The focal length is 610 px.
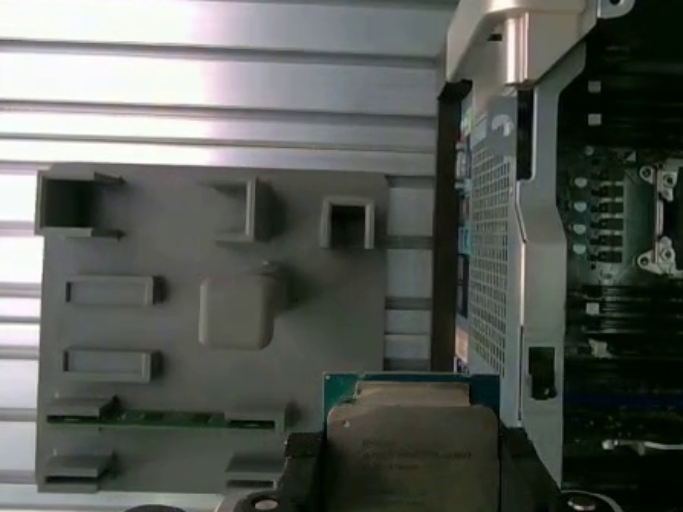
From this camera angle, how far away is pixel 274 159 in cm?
39.8

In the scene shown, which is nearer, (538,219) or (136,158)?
(538,219)

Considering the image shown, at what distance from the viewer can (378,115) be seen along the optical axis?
39.5cm

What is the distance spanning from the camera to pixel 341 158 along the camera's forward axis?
396 mm

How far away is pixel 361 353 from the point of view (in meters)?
0.394

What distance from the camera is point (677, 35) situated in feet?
0.965

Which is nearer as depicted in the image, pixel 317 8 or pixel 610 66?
pixel 610 66

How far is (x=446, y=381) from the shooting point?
172 mm

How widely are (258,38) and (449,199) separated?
0.164 meters

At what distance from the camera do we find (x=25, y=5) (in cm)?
39.9

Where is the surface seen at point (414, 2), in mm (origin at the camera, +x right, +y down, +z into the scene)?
(49, -169, 392)

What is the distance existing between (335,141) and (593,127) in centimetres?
16.4

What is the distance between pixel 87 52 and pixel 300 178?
0.164 meters

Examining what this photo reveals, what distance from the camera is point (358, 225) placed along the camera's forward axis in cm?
37.9

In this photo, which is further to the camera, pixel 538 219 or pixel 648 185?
pixel 648 185

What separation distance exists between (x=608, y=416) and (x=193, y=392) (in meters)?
0.253

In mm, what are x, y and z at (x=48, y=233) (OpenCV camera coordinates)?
(-170, -14, 359)

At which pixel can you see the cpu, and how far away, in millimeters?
(411, 486), 153 millimeters
